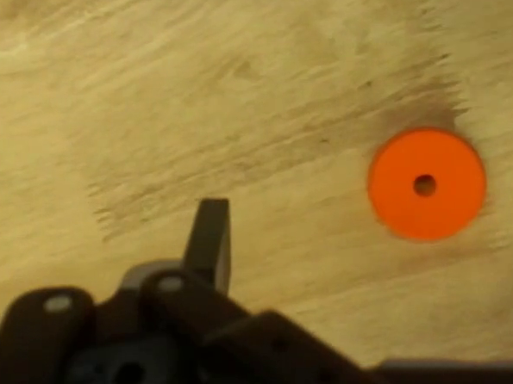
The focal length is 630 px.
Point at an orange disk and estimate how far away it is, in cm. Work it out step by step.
Position in the image: (428, 182)
Endpoints: (368, 184), (485, 184)
Size in the image = 485 - 368 = 117 px
Physical size ≈ 3.8 cm
Depth = focal length × physical size / size in the image = 630 × 3.8 / 117 = 20.5 cm
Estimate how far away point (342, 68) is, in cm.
21.3
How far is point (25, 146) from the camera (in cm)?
23.1
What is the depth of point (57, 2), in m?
0.222
